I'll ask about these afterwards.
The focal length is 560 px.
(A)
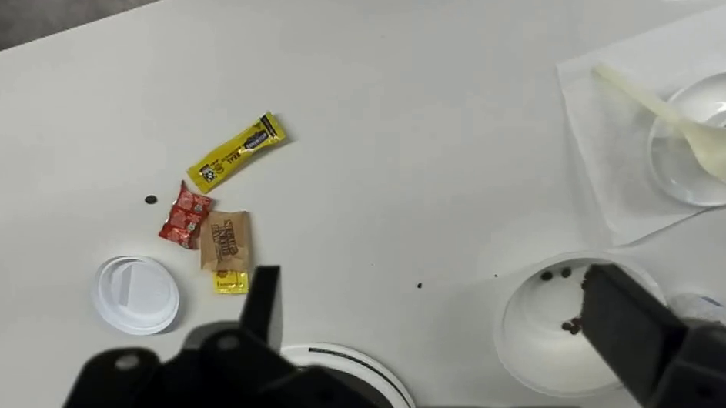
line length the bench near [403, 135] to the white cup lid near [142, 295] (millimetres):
324
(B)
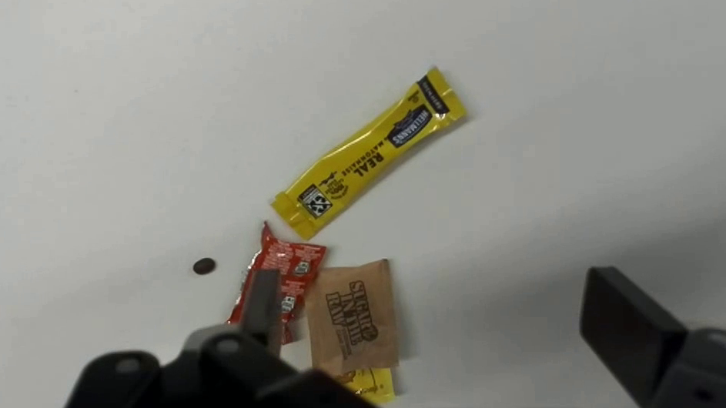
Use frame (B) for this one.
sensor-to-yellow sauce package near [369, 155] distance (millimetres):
282
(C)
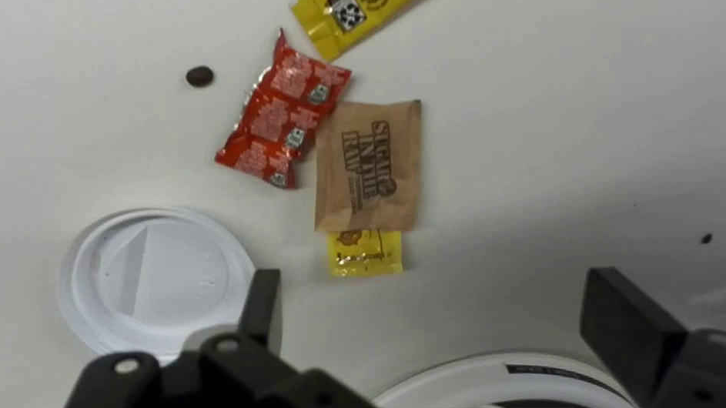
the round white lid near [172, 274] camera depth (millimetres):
276
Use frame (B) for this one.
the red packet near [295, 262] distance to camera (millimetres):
293
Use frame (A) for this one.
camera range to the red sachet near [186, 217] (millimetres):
555
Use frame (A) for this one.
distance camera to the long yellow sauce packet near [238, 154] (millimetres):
530
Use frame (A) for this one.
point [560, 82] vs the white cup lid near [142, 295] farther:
white cup lid near [142, 295]
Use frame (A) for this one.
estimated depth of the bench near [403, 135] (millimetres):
530
